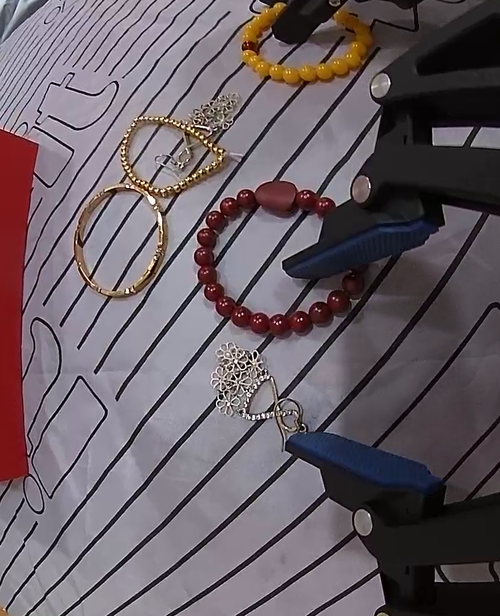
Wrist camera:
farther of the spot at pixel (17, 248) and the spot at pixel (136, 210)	spot at pixel (17, 248)
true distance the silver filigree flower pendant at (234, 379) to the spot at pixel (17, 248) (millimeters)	161
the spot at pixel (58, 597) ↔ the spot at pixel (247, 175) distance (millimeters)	269
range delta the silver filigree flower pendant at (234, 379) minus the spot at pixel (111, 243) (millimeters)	-33
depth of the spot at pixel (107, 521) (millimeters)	151
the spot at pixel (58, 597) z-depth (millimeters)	158
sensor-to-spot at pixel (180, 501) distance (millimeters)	138
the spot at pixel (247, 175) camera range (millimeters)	146
